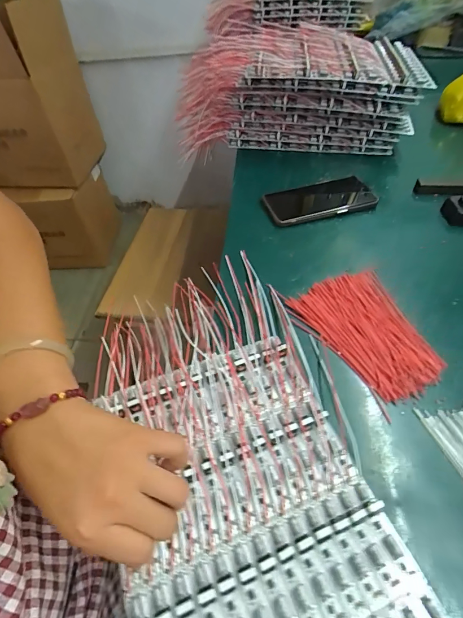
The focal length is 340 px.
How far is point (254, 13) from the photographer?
837 millimetres

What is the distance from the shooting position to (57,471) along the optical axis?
214mm

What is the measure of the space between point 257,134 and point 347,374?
476 mm

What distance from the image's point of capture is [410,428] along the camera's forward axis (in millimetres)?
308

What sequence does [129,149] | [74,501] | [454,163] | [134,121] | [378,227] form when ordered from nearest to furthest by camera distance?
[74,501] → [378,227] → [454,163] → [134,121] → [129,149]

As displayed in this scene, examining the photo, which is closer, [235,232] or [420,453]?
[420,453]

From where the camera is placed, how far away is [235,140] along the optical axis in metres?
0.629

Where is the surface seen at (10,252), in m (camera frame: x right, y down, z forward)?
(-0.208, -0.053, 0.321)

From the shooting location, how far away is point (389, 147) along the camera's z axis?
1.933 ft

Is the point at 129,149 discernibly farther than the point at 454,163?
Yes

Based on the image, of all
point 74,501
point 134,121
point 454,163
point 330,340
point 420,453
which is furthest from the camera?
point 134,121

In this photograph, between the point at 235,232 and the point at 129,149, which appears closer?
the point at 235,232

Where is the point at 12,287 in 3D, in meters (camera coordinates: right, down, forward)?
(-0.200, -0.020, 0.311)

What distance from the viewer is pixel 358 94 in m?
0.539

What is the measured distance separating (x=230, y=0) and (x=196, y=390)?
97.4 centimetres

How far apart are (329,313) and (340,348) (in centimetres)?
4.4

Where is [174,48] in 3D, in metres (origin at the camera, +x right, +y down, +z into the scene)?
(-0.170, -0.773, 1.015)

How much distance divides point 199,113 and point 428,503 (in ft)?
2.245

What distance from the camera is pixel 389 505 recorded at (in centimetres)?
26.7

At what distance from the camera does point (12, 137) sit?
3.637 feet

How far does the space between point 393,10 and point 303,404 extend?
102.9 cm

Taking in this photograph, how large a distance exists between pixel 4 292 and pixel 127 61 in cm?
118.8

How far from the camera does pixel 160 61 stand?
3.585 ft
